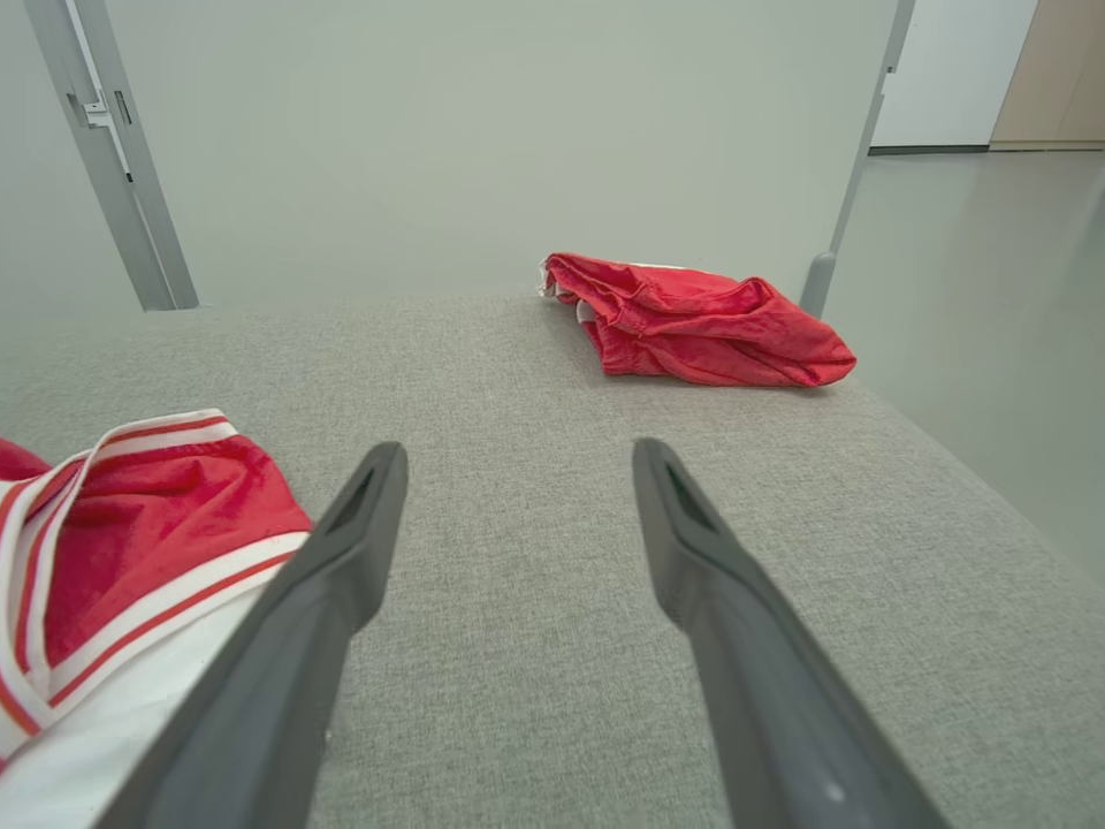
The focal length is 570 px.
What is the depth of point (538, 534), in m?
0.238
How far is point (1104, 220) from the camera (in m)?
2.375
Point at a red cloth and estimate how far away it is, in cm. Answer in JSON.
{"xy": [700, 326], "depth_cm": 31.1}
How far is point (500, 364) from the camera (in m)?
0.352
